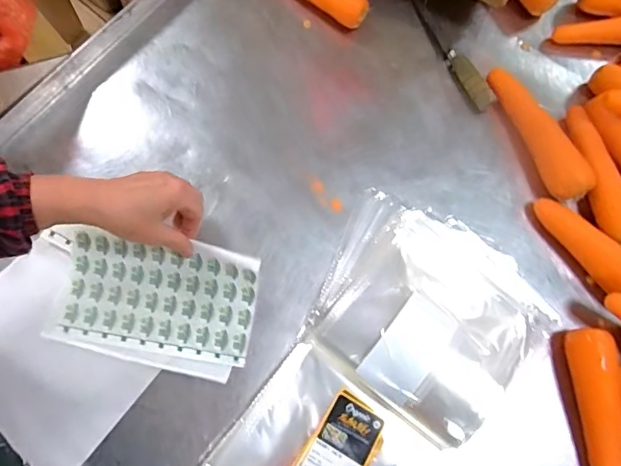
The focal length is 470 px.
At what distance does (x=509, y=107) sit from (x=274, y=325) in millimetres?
421

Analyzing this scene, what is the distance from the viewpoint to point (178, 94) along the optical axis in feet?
2.009

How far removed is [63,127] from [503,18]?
64.0 centimetres

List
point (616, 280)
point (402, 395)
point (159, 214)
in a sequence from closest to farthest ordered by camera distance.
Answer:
point (159, 214), point (402, 395), point (616, 280)

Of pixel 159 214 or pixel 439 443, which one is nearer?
pixel 159 214

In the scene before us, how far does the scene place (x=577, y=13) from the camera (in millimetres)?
695

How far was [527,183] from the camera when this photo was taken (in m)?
0.616

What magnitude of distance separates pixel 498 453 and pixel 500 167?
346 mm

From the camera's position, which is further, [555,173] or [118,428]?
[555,173]

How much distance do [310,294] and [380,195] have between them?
6.04 inches

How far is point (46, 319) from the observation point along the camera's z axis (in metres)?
0.515

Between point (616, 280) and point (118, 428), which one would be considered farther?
point (616, 280)

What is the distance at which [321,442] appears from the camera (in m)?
0.495

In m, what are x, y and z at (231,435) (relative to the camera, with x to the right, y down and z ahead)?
(-0.082, 0.211, 0.493)

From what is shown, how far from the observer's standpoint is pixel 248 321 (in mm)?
524

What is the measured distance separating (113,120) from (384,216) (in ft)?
1.195

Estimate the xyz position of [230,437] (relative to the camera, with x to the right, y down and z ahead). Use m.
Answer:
(-0.083, 0.213, 0.492)

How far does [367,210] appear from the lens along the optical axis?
0.591 m

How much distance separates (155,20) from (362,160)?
0.347 metres

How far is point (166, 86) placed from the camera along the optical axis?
0.611 meters

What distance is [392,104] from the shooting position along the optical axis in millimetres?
643

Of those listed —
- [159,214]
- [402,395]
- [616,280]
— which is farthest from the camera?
[616,280]

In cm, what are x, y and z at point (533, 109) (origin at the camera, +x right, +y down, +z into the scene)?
(29.0, -16.1, 61.3)
